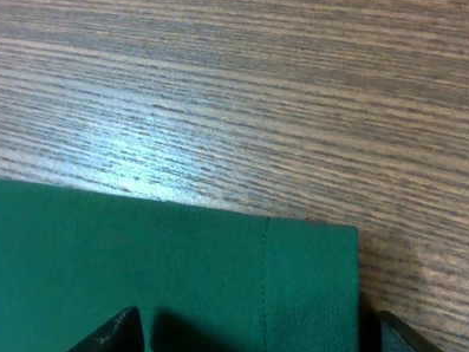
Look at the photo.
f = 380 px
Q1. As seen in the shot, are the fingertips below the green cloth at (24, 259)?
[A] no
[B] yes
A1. B

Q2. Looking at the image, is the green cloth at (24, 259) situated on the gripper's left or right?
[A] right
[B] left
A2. B

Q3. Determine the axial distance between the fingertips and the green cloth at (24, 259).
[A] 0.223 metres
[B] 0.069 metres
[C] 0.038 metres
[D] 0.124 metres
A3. C

